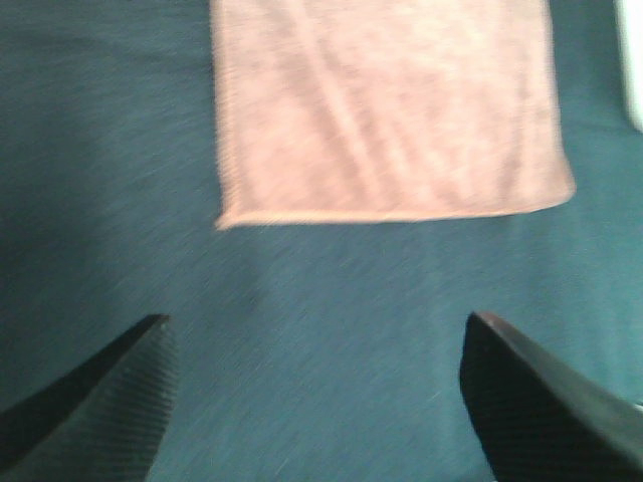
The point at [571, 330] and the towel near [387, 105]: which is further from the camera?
The point at [571, 330]
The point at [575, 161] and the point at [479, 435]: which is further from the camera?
The point at [575, 161]
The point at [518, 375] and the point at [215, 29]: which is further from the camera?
The point at [215, 29]
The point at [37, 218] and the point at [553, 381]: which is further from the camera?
The point at [37, 218]
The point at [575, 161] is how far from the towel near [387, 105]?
242 millimetres
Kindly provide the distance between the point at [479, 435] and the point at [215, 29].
226 millimetres
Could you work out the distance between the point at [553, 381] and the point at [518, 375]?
7 millimetres
